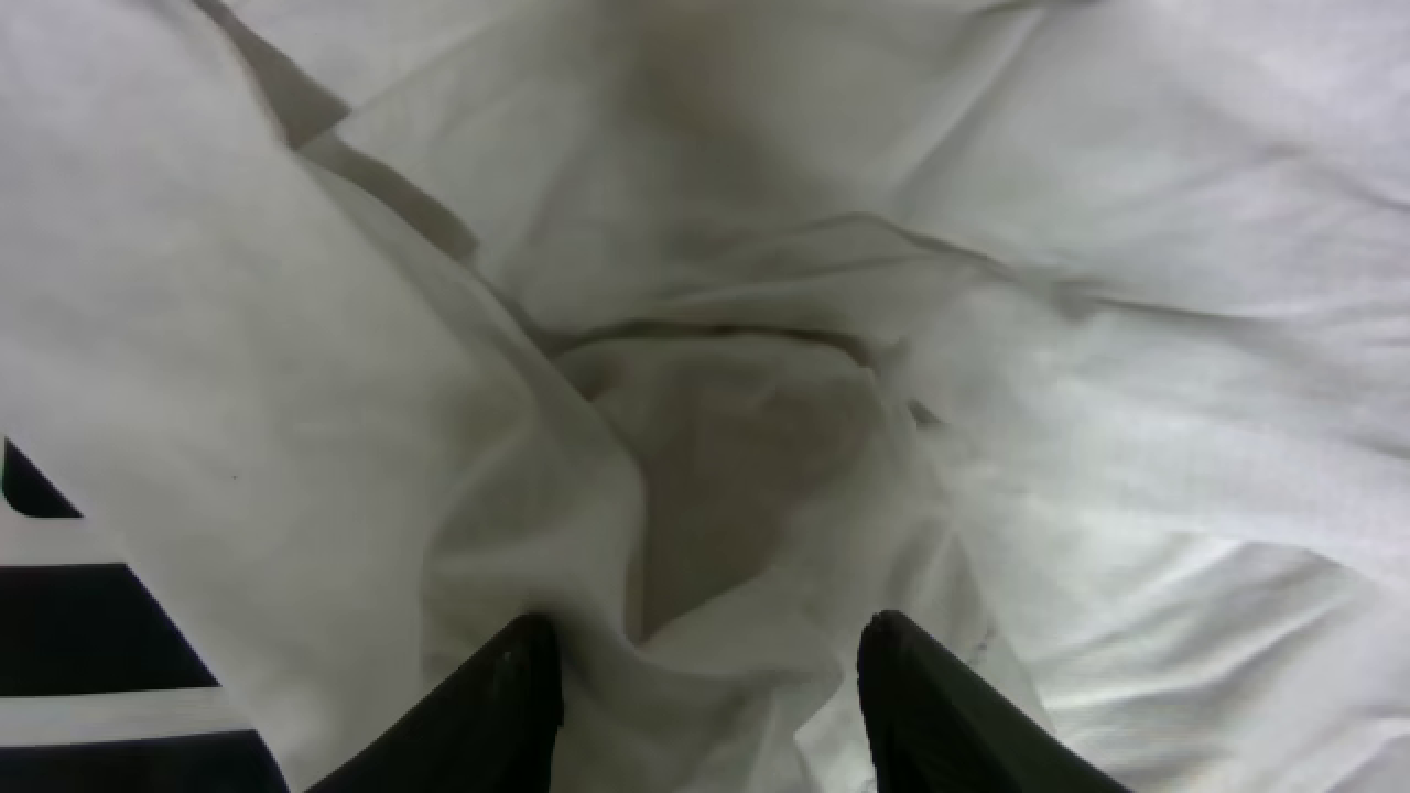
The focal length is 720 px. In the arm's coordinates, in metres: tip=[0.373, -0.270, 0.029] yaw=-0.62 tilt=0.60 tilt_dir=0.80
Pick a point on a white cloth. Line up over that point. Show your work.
White cloth: pixel (1029, 221)
Spot straight below the gripper: (692, 623)
Gap right in the image ≈ 0.066 m
Gap up in the image ≈ 0.074 m
Image right, in the arm's axes = (cos(yaw), sin(yaw)) = (cos(-0.62), sin(-0.62)) = (0.814, -0.581)
Image up, in the arm's axes = (-sin(yaw), cos(yaw)) = (0.581, 0.814)
Move = gap right × image right + gap up × image up = 0.066 × (0.814, -0.581) + 0.074 × (0.581, 0.814) = (0.097, 0.022) m
New position = tip + move = (0.373, -0.270) + (0.097, 0.022) = (0.470, -0.248) m
Distance to move = √(0.097² + 0.022²) = 0.099 m
Lined up before moving (within 0.02 m)? 0.099 ≥ 0.02, so no
